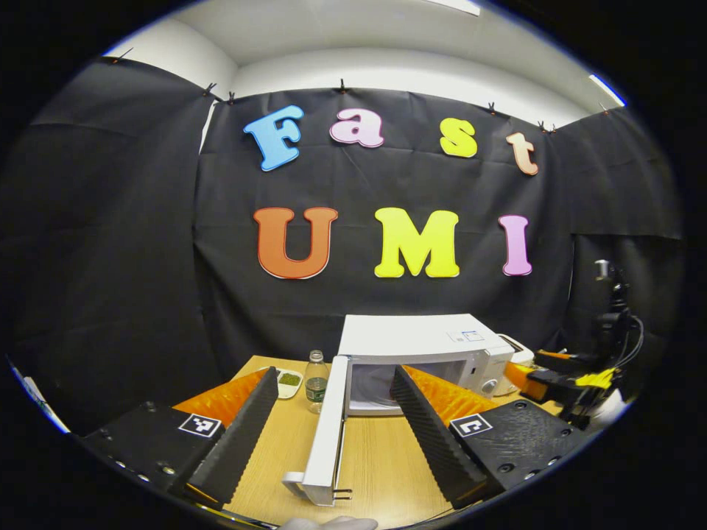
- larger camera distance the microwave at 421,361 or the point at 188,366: the point at 188,366
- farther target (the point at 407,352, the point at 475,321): the point at 475,321
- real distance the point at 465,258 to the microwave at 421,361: 587 millimeters
